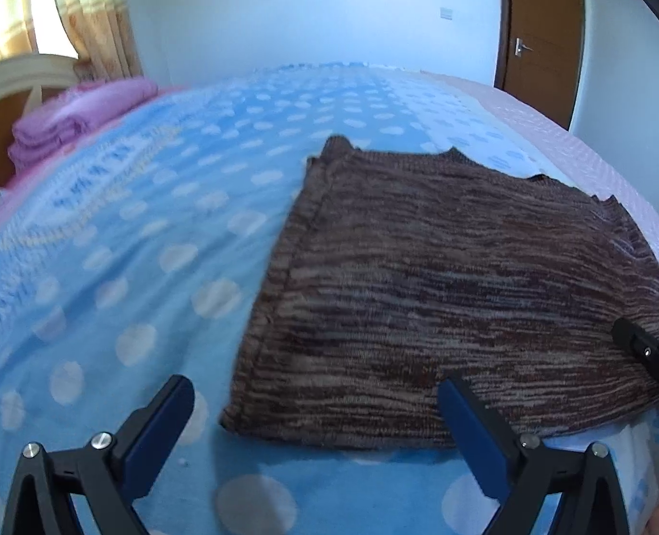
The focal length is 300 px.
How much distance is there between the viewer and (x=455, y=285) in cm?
13.8

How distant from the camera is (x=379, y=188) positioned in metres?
0.199

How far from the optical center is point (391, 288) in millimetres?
135

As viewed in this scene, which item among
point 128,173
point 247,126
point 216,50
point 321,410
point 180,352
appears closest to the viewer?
point 321,410

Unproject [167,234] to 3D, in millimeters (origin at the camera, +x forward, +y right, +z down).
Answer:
(201, -123, -27)

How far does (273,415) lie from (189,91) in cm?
95.4

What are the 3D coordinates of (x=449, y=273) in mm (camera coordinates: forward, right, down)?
(140, 61, 2)

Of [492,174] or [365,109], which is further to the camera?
[365,109]

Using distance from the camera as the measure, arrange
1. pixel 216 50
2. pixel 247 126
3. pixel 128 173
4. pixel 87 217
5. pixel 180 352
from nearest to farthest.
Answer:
pixel 180 352 → pixel 87 217 → pixel 128 173 → pixel 247 126 → pixel 216 50

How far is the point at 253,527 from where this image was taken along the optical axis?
7.2cm

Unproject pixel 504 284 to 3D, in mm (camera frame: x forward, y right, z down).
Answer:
(134, 92, 7)

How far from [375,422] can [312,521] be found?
46 mm

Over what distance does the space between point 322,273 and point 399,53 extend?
2.038 metres

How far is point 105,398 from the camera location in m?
0.105

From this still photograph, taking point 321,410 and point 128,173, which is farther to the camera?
point 128,173

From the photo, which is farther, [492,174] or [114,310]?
[492,174]

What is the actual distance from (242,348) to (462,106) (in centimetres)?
60.1

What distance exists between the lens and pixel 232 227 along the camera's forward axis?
203mm

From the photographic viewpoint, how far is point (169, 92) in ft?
2.832

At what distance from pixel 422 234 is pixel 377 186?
5.3 centimetres

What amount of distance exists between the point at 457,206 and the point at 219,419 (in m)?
0.196

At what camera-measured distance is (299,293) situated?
13.8cm

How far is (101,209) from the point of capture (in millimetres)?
238
